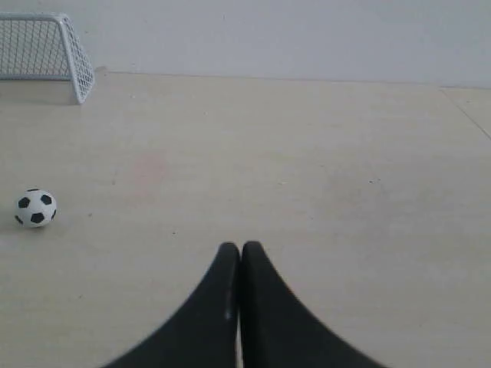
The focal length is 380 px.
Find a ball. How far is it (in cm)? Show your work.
Location: (36, 208)
Edges: (32, 227), (40, 189)
Size in pixels = √((40 - 32)² + (227 - 189)²) = 39 px
Real size ≈ 3.7 cm
Depth = focal length × real size / size in pixels = 380 × 3.7 / 39 = 36.1 cm
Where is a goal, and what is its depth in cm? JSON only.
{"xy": [46, 49], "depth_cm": 59.7}
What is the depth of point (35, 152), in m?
0.455
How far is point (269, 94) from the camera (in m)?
0.614
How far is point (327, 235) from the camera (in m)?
0.364
